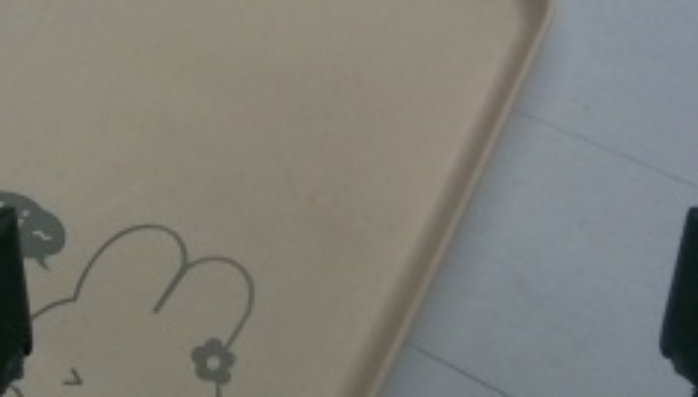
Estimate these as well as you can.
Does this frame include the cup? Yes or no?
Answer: no
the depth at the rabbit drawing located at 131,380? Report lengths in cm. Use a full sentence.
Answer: The depth at the rabbit drawing located at 131,380 is 16.7 cm.
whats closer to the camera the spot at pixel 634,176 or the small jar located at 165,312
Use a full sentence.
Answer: No small jar in view, so I can't say.
